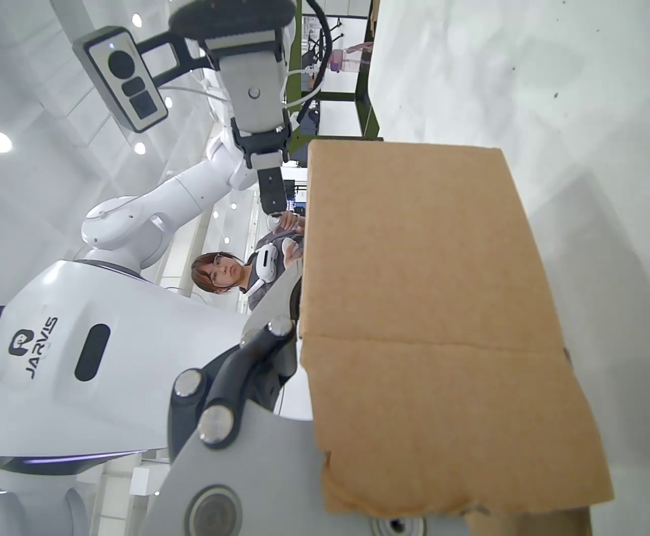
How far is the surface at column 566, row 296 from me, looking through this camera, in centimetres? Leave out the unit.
10.6
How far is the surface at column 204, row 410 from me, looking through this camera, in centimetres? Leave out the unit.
6.0
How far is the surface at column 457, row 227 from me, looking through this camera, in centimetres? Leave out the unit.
8.0
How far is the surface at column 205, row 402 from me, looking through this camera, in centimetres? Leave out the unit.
6.6
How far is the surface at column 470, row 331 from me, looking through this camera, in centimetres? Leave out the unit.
6.4
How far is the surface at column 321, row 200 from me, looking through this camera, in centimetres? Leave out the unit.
8.6
